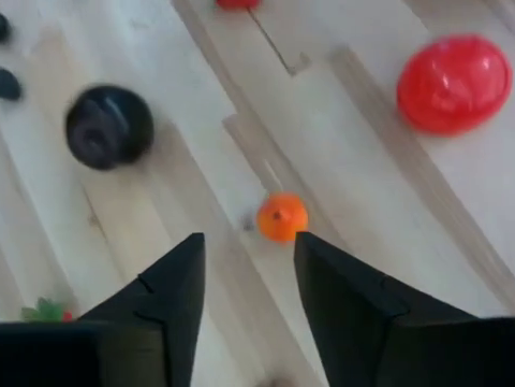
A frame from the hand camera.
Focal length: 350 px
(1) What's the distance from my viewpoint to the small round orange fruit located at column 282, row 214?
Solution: It's 21.5 cm away.
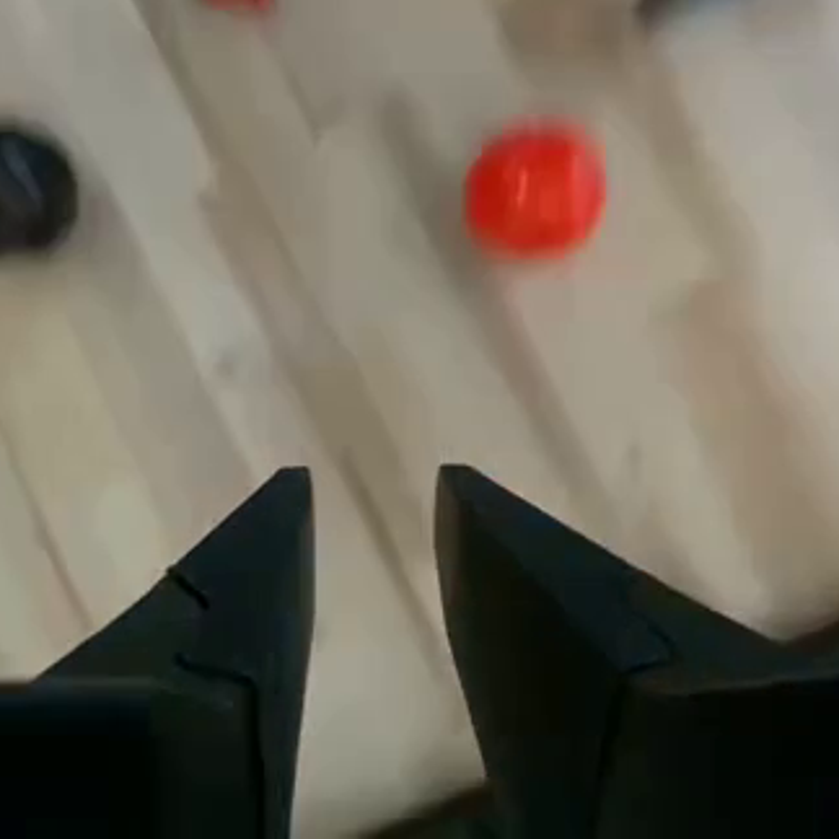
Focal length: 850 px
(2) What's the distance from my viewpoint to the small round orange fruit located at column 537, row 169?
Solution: It's 31.6 cm away.
